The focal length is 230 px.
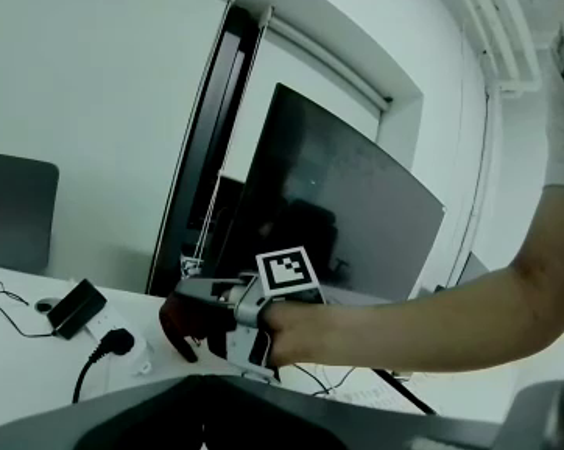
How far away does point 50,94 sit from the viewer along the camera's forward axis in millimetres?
404

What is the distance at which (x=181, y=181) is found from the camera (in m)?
0.730

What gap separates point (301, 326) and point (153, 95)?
69.4cm

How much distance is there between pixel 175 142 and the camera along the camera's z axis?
0.632m

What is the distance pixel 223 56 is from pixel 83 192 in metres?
0.660

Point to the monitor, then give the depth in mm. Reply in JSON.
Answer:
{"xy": [351, 218], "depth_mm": 490}

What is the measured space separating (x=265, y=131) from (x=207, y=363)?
39.0cm

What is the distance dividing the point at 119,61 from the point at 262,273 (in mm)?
705

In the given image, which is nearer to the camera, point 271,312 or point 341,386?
point 271,312

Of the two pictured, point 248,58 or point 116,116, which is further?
point 248,58

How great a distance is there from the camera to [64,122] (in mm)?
440

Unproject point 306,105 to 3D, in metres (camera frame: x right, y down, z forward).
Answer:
(0.046, -0.193, 0.383)

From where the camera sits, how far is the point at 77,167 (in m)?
0.477

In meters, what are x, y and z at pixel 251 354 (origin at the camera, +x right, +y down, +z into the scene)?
(-0.027, 0.144, 0.240)

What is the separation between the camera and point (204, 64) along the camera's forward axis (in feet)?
2.120

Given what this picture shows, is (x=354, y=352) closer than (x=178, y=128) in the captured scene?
Yes

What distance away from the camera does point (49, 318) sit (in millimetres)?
209

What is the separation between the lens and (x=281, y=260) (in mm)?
301
